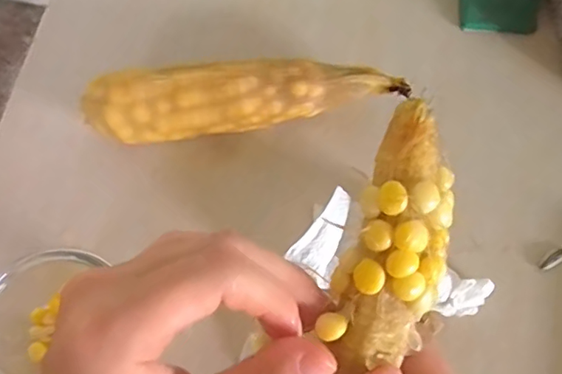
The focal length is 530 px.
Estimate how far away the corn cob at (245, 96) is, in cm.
33.7
